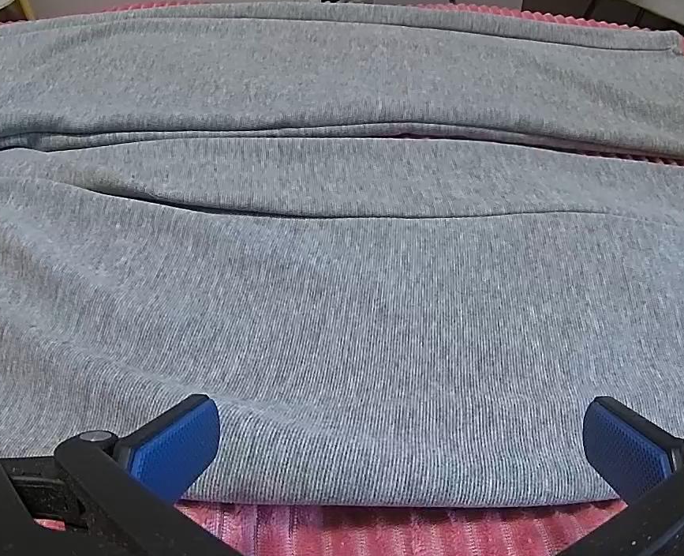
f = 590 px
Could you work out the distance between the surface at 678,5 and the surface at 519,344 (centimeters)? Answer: 134.8 cm
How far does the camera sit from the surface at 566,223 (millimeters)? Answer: 314 mm
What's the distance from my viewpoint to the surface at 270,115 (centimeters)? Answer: 39.3 cm
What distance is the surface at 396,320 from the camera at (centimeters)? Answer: 27.6 cm
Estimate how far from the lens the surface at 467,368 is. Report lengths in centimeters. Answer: 25.4 cm
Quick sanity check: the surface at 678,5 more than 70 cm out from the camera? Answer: yes
